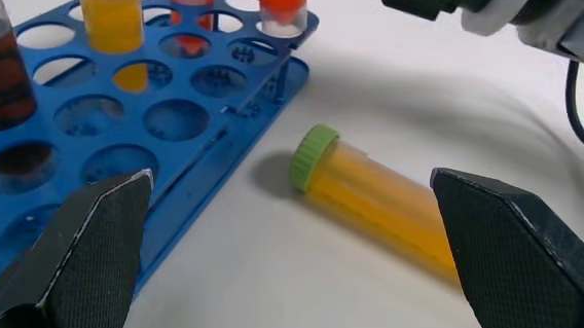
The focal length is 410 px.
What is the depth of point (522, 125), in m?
0.268
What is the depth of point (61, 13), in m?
0.232
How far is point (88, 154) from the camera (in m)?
0.156
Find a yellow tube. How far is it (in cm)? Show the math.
Location: (381, 205)
Opposite edges: (366, 234), (402, 175)
Size in pixels = sqrt((402 - 366)^2 + (234 - 175)^2) = 69 px
Real size ≈ 3.3 cm
Distance from the camera = focal length * real size / size in pixels = 410 * 3.3 / 69 = 19.6 cm
